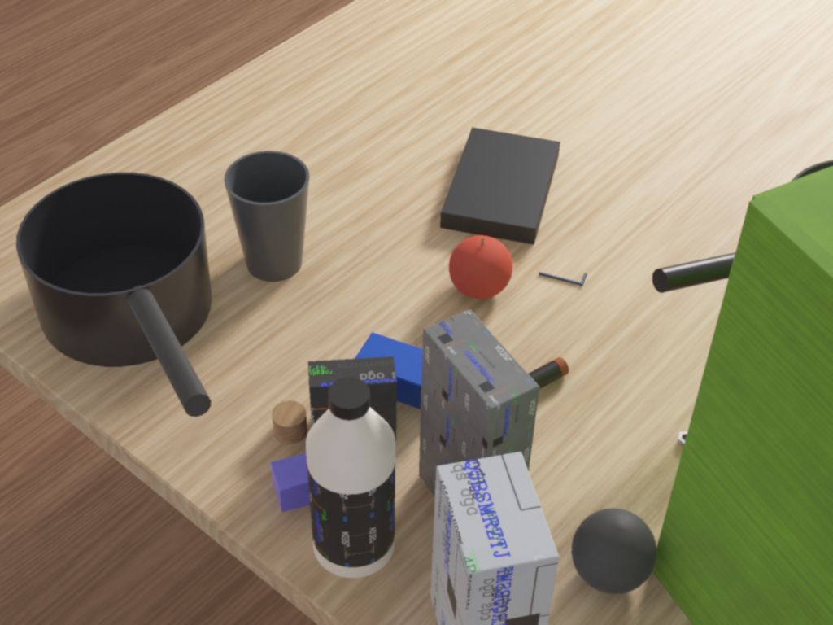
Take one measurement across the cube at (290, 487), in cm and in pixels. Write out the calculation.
True size: about 4.2 cm
Endpoints: (288, 457), (293, 508)
Apparent size = sqrt((293 - 288)^2 + (508 - 457)^2) = 51 px
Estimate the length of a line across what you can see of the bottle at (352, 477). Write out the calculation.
True size: about 6.4 cm
Endpoints: (308, 477), (394, 477)
Apparent size = 394 - 308 = 86 px
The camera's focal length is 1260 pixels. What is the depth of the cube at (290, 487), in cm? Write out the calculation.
Depth = focal length * true size / apparent size = 1260 * 4.2 / 51 = 103.8 cm
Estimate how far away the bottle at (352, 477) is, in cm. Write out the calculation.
Depth = focal length * true size / apparent size = 1260 * 6.4 / 86 = 93.8 cm
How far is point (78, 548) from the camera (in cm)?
193.5
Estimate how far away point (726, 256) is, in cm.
111.7
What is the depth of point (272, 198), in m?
1.25
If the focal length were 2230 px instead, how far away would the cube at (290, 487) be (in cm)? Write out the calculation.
Depth = focal length * true size / apparent size = 2230 * 4.2 / 51 = 183.6 cm
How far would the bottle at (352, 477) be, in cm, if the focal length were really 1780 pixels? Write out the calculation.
Depth = focal length * true size / apparent size = 1780 * 6.4 / 86 = 132.5 cm
